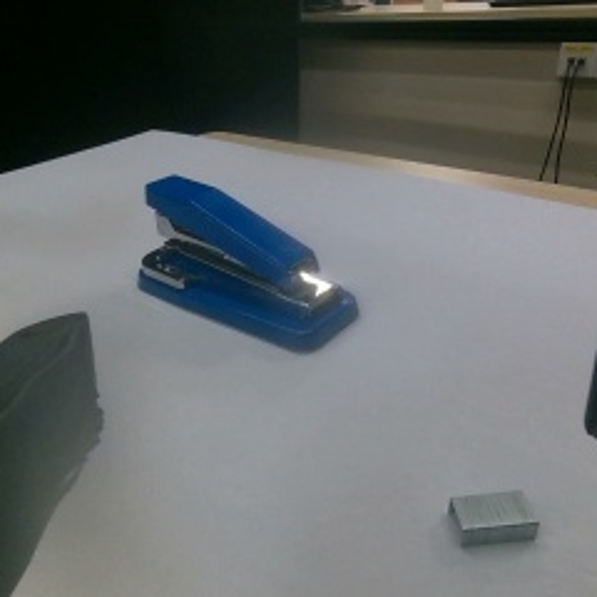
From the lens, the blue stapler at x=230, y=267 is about 11in away.
